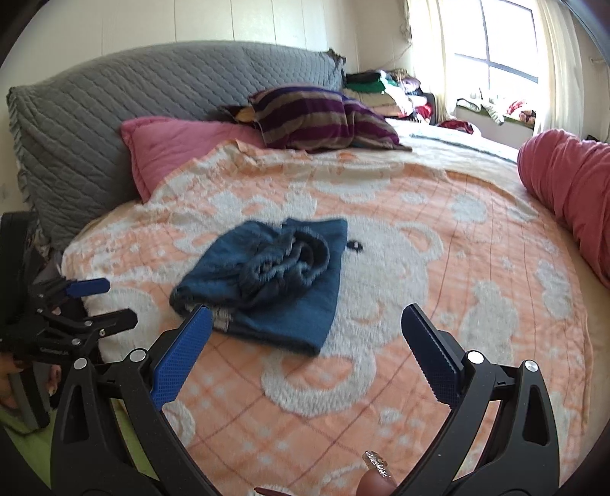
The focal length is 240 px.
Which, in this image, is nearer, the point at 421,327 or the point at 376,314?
the point at 421,327

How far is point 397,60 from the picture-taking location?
1.88 meters

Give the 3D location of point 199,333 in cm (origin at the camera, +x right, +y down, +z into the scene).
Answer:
(-4.8, 4.2, 9.4)

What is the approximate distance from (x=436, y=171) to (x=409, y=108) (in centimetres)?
144.7

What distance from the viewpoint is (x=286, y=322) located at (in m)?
0.23

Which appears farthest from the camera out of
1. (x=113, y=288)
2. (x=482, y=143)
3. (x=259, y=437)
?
(x=482, y=143)

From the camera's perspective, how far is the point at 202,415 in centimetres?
15.7

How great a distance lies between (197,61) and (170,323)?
39.39 inches

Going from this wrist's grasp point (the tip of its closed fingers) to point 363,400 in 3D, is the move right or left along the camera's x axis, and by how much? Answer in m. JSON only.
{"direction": "right", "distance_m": 0.051}

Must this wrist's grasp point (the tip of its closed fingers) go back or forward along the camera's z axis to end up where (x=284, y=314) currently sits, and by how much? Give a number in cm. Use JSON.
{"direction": "forward", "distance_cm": 10.9}

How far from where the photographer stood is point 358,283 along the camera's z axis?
298 millimetres

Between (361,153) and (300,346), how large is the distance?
0.72m

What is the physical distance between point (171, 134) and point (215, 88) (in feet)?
1.19

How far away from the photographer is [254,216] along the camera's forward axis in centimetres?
46.9

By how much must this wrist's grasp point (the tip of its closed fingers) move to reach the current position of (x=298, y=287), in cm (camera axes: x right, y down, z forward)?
(-0.8, 1.3, 12.6)

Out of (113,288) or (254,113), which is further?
(254,113)

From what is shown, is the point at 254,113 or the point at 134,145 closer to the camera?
the point at 134,145

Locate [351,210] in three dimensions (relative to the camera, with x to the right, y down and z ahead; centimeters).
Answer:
(9.2, -6.4, 45.5)

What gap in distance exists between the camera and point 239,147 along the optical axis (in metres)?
0.66

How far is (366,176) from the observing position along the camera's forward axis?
0.57 meters

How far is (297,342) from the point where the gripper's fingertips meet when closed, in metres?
0.10

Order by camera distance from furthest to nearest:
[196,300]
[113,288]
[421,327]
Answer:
[113,288] → [196,300] → [421,327]

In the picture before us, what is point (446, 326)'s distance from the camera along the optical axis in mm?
228

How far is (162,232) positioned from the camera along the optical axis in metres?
0.44

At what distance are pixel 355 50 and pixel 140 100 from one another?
2.66 meters

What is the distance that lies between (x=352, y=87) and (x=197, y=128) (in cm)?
152.5

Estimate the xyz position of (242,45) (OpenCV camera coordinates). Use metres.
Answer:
(-0.321, -1.009, 0.853)
